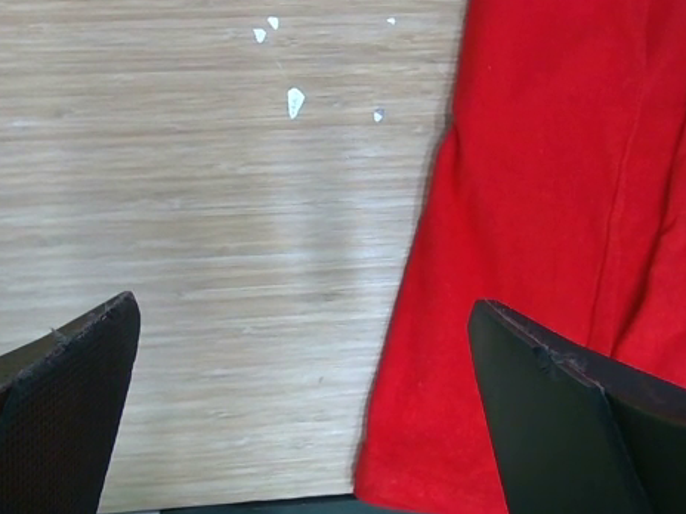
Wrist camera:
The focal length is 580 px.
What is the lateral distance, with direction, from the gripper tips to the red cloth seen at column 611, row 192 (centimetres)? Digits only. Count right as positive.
17.1
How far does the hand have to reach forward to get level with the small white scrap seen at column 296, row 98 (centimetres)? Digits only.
18.3
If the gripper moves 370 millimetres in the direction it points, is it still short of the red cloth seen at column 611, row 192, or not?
no
